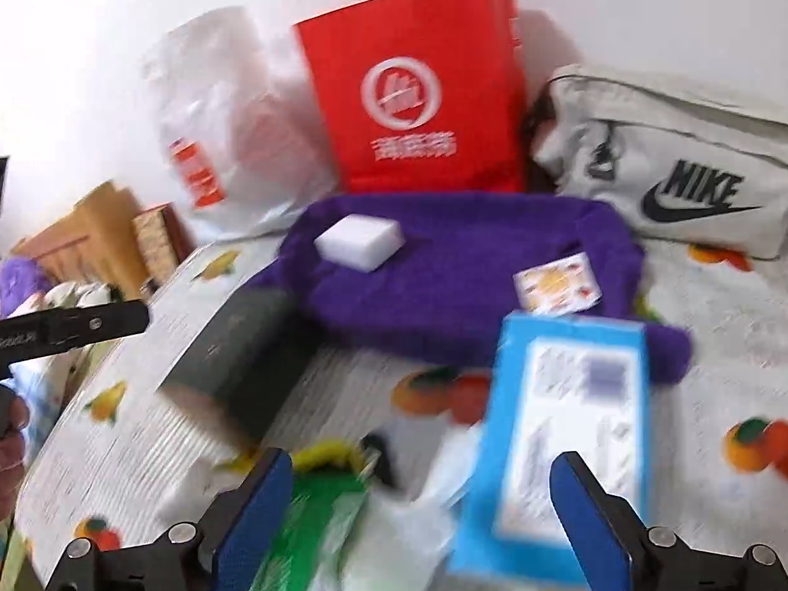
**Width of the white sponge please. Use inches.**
2.9 inches.

